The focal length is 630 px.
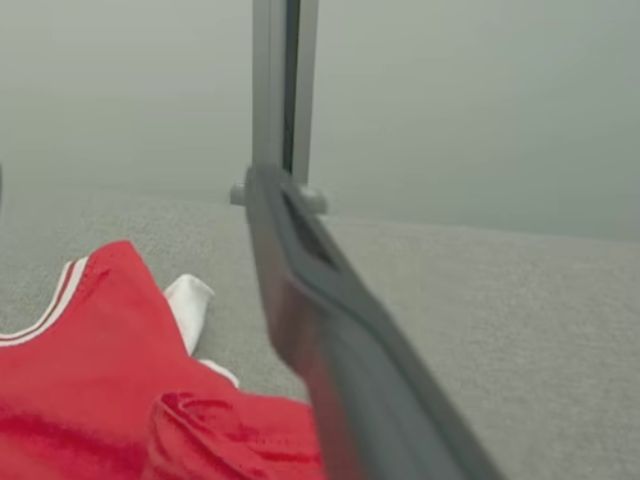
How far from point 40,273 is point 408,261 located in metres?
0.213

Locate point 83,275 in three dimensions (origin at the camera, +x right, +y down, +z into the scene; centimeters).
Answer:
(-11.4, 2.0, 29.6)

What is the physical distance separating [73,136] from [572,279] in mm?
547

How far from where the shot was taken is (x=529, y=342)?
339 mm

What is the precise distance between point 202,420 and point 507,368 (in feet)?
0.536

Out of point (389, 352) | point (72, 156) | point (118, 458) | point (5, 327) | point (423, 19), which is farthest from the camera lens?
point (72, 156)

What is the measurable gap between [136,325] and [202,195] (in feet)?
1.601

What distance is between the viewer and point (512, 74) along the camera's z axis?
2.149 ft

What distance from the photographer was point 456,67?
25.72 inches

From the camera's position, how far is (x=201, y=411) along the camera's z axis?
203 millimetres

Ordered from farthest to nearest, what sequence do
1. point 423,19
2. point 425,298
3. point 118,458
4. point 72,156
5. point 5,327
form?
point 72,156 → point 423,19 → point 425,298 → point 5,327 → point 118,458

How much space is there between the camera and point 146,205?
439mm

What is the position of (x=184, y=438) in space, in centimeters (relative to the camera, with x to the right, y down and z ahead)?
(-3.7, 5.5, 17.9)

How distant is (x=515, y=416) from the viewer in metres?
0.294

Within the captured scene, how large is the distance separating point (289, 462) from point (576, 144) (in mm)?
571

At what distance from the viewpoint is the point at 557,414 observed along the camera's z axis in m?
0.300

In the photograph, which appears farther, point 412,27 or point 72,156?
point 72,156

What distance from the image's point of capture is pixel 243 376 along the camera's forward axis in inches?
11.38

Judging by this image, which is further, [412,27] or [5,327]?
[412,27]

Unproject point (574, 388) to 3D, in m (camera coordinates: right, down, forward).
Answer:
(0.103, 0.060, 0.315)

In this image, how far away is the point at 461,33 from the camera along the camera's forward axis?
63.6 cm

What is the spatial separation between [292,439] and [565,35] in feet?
1.797

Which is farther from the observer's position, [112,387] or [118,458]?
[112,387]
